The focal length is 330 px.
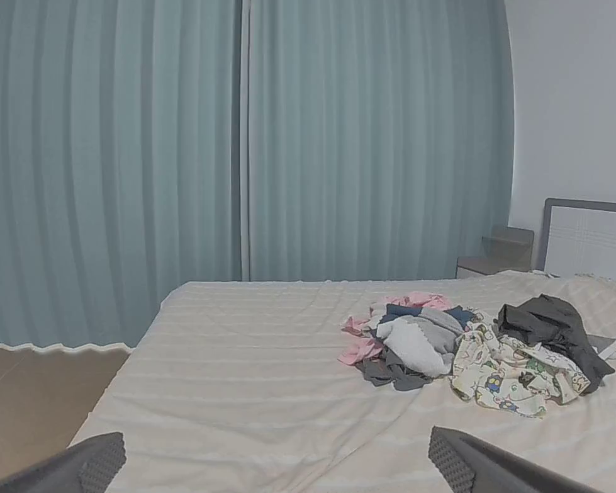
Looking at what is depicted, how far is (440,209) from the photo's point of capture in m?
1.891

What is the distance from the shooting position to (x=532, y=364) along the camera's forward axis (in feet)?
1.958

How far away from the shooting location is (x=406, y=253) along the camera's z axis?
6.138 ft

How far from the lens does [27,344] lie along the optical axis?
4.722ft

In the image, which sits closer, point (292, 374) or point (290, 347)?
point (292, 374)

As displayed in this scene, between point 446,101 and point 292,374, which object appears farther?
point 446,101

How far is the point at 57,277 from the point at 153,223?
0.624m

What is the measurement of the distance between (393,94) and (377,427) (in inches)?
67.31

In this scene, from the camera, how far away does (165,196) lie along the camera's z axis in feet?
4.955

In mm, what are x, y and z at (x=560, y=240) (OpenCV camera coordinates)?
(1429, -60, 1598)

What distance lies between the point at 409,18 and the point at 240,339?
6.419ft

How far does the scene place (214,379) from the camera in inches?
24.75

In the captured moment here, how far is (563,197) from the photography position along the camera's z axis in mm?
1599

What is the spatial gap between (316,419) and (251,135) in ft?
4.424

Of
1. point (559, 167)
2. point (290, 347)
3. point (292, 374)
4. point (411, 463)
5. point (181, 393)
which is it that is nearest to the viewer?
point (411, 463)

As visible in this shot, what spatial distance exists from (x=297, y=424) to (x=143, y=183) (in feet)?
4.619

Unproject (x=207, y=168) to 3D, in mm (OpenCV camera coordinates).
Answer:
(-487, -387, 1534)

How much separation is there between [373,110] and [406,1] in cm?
75.0

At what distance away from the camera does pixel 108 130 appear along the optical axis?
139.3 cm

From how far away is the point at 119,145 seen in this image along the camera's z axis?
142.0cm

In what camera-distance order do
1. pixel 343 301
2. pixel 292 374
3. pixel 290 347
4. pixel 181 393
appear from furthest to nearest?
pixel 343 301, pixel 290 347, pixel 292 374, pixel 181 393

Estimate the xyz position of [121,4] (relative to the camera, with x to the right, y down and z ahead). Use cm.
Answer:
(-91.1, -125.8, 129.0)
